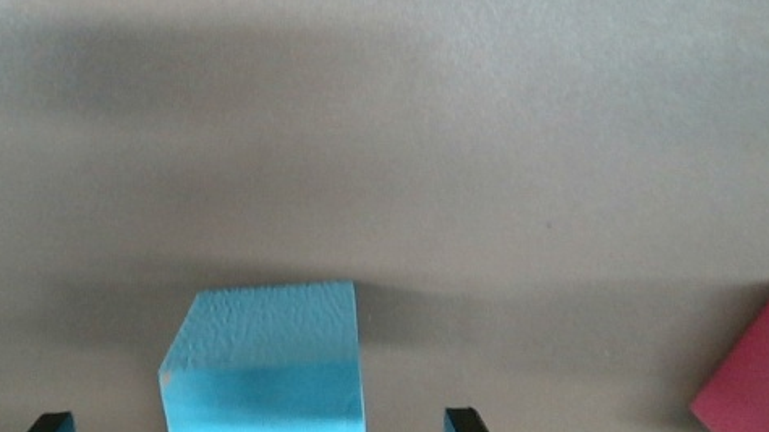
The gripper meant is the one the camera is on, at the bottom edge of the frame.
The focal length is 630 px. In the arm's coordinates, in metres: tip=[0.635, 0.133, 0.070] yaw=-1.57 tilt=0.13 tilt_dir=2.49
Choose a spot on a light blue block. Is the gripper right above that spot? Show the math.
Light blue block: pixel (267, 431)
Where the gripper would land: (266, 398)
Offset right in the image ≈ 0.000 m
Offset up in the image ≈ -0.009 m
Image right, in the arm's axes = (cos(yaw), sin(yaw)) = (cos(-1.57), sin(-1.57)) = (0.001, -1.000)
Image up, in the arm's axes = (-sin(yaw), cos(yaw)) = (1.000, 0.001)
Move = offset right * image right + offset up * image up = 0.000 * (0.001, -1.000) + (-0.009) * (1.000, 0.001) = (-0.009, 0.000) m
Goal = tip + move = (0.635, 0.133) + (-0.009, 0.000) = (0.626, 0.133) m
Length of the move = sqrt((-0.009)^2 + 0.000^2) = 0.009 m
Lined up (within 0.02 m)? 0.009 < 0.02, so yes
